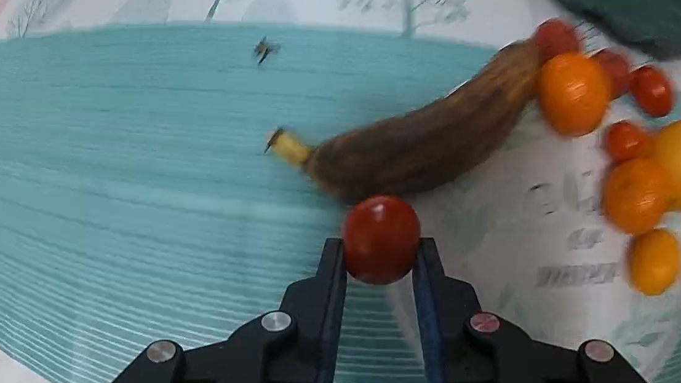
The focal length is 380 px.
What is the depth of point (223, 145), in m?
0.180
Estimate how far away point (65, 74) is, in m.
0.192
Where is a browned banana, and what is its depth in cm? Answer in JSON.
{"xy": [418, 142], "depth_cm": 15.4}
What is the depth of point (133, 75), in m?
0.194
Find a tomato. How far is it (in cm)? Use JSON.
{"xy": [381, 238], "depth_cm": 10.4}
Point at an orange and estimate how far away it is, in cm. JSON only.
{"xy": [572, 93], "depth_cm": 17.0}
